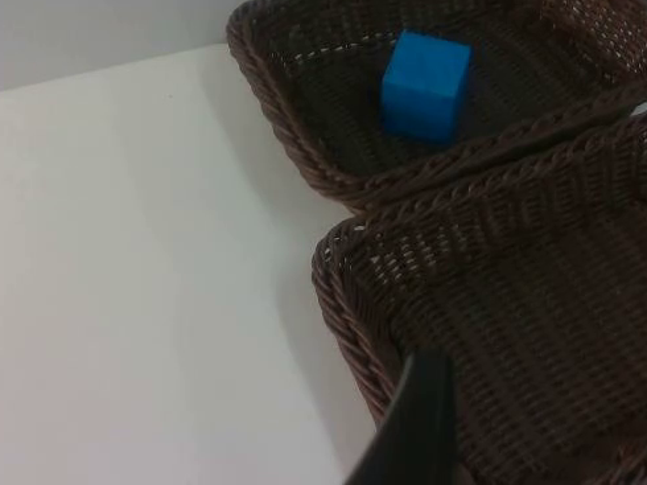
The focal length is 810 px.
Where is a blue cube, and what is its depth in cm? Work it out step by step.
Position in the image: (424, 81)
Edges: (411, 136), (435, 39)
Apparent span = √((435 − 411)² + (136 − 39)²) = 100 px
Actual span ≈ 6.8 cm
Depth = focal length × actual span / apparent span = 810 × 6.8 / 100 = 55.1 cm
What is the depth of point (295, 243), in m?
0.527
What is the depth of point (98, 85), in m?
0.607
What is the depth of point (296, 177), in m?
0.562
